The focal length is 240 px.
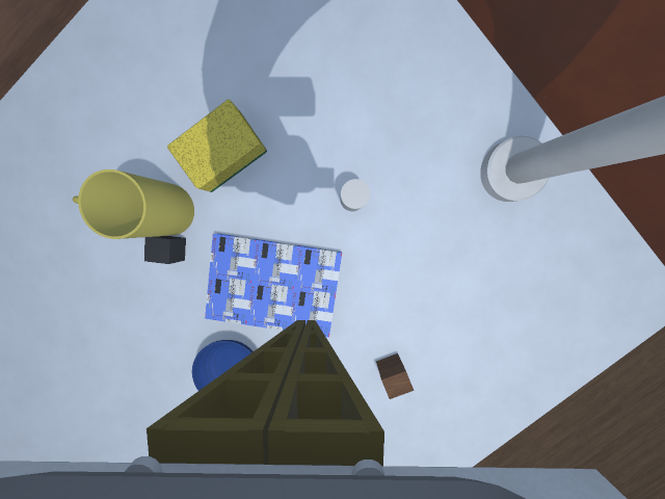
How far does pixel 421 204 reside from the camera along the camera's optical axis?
366 millimetres

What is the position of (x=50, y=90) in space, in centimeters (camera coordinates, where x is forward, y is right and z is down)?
(36.0, -42.5, -23.9)

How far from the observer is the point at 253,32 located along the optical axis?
13.61 inches

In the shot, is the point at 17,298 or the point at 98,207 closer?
the point at 98,207

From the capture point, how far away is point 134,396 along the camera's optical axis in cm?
40.9

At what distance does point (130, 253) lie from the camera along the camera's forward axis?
0.383 metres

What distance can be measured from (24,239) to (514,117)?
0.784 m

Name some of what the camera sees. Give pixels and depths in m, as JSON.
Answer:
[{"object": "mug", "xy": [124, 206], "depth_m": 0.338}, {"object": "cube", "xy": [164, 250], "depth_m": 0.344}, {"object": "book", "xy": [270, 283], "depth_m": 0.370}, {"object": "block", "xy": [394, 376], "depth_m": 0.346}, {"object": "cylinder", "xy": [354, 194], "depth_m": 0.306}, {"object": "bowl", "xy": [217, 360], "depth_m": 0.395}]

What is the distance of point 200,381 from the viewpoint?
0.380 m

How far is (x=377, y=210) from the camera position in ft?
1.208

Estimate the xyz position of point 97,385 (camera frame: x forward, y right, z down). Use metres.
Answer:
(0.409, -0.402, 0.232)

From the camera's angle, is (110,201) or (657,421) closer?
(110,201)

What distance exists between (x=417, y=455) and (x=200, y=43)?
0.739m

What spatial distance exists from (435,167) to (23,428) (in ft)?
2.714

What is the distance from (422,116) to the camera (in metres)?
0.353

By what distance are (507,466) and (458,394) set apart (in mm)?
1398

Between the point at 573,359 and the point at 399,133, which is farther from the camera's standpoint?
the point at 573,359

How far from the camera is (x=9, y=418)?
0.419 metres
